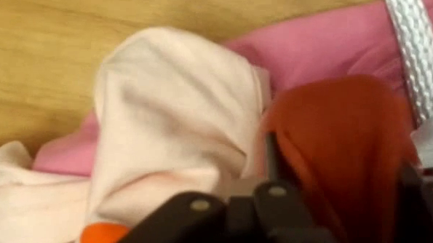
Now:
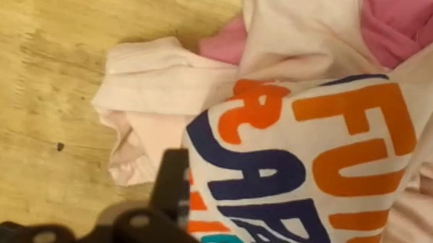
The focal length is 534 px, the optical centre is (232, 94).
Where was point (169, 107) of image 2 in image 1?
[8, 236]
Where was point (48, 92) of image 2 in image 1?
out of view
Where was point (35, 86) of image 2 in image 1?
out of view
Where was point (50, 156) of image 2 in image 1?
out of view
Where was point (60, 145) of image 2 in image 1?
out of view
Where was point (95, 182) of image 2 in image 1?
out of view
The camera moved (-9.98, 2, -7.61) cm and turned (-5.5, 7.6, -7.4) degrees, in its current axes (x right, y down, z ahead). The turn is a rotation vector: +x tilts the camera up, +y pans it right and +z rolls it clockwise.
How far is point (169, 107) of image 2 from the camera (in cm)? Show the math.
Match in image 1: (8, 236)
Lens distortion: small
With the camera's turn undone = (8, 236) rotated by (5.5, -7.6, 7.4) degrees = (-90, 154)
Parallax in x = -90 − 169 = -259 px
Pixels from centre = -90 − 232 = -322 px
Depth = (focal length × move right − pixels from centre × move ahead) / parallax = (534 × (-9.98) − (-322) × (-7.61)) / (-259) = (-5329.32 − 2450.42) / (-259) = -7779.74 / (-259) = 30.0 cm
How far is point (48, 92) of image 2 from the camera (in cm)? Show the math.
Match in image 1: out of view, so can't triangulate
Depth ≈ 35.1 cm
